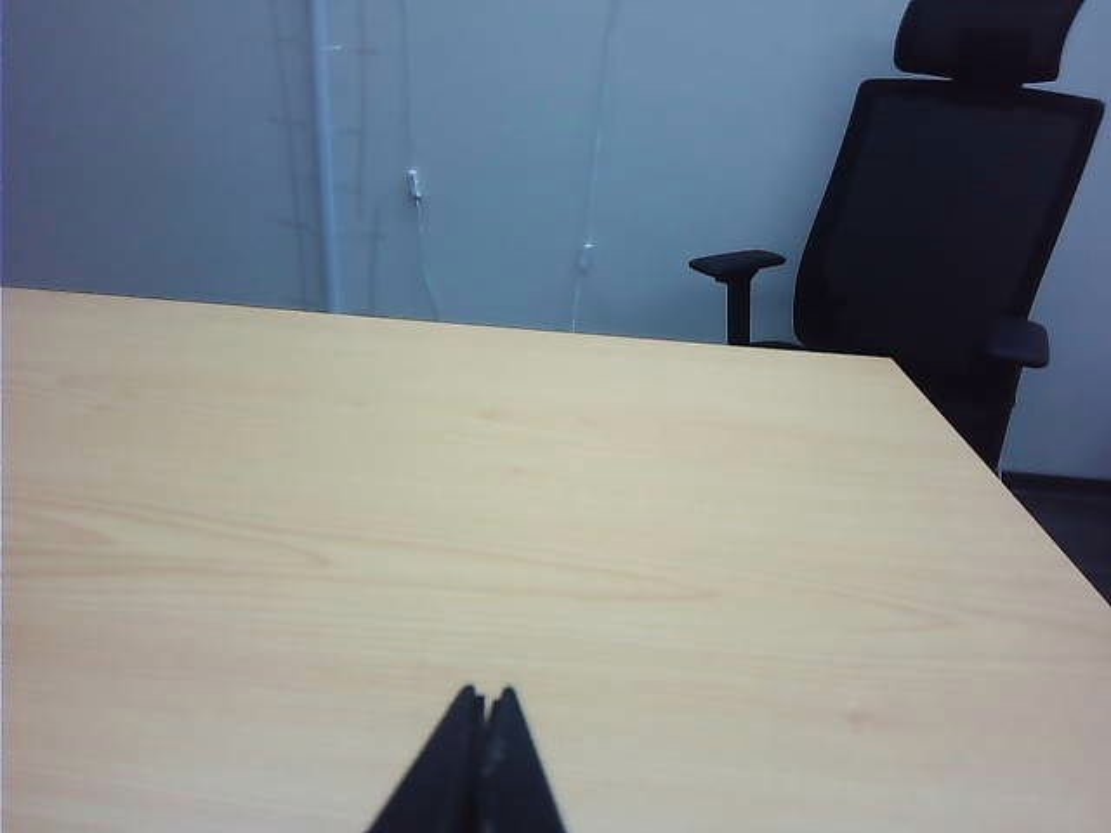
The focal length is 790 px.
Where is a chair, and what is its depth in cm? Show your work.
Pixel: (946, 228)
Edge pixels: (828, 186), (1056, 237)
Span in the image = √((1056 - 828)² + (237 - 186)²) = 234 px
True span ≈ 43.8 cm
Depth = focal length × true span / span in the image = 790 × 43.8 / 234 = 147.9 cm
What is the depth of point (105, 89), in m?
1.74
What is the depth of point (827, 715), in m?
0.32
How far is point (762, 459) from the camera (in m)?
0.52
